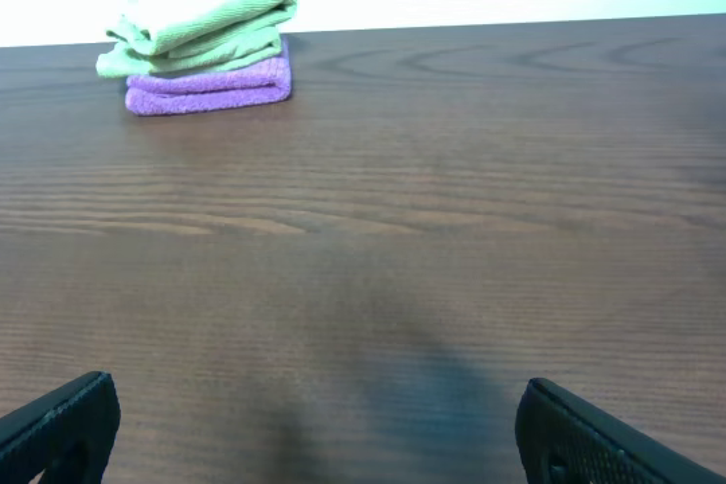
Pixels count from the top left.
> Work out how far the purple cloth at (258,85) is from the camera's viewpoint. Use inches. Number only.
15.9
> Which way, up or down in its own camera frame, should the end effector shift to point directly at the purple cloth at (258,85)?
up
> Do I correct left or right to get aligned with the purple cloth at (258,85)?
left
